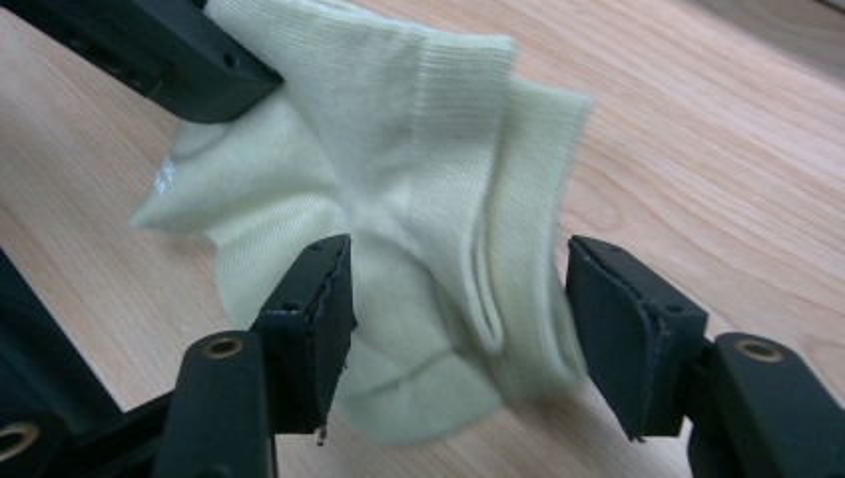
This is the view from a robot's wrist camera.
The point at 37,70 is 0.0cm above the table.
